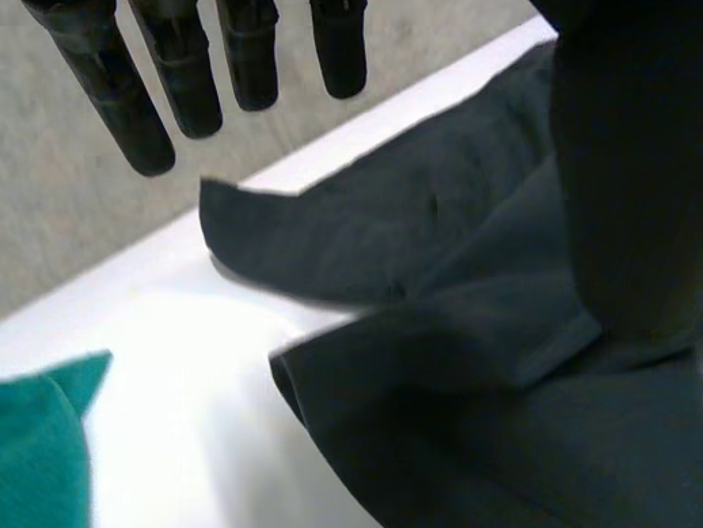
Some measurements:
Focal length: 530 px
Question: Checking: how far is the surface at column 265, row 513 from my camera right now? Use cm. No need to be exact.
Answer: 23 centimetres

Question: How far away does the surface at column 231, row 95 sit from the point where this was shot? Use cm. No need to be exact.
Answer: 64 centimetres

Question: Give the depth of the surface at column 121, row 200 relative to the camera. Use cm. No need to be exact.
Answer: 62 centimetres

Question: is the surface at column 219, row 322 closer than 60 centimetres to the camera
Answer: Yep

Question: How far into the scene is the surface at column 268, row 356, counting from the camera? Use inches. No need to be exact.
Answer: 13 inches

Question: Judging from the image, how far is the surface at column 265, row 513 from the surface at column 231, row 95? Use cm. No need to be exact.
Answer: 52 centimetres

